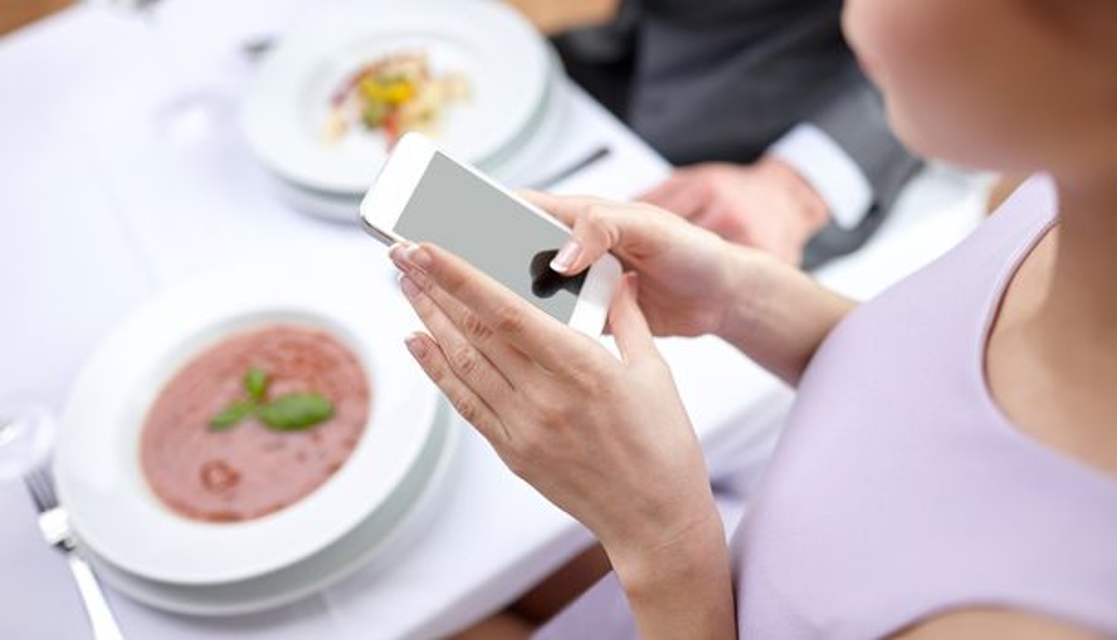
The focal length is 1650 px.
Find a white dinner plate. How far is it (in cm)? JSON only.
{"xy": [176, 342], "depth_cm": 98.3}
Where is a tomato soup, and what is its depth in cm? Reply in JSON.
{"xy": [253, 441], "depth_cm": 93.1}
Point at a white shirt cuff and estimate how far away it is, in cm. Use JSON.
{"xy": [827, 172], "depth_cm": 117.2}
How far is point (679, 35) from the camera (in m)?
1.285
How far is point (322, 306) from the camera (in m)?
0.986
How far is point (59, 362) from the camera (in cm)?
101.7
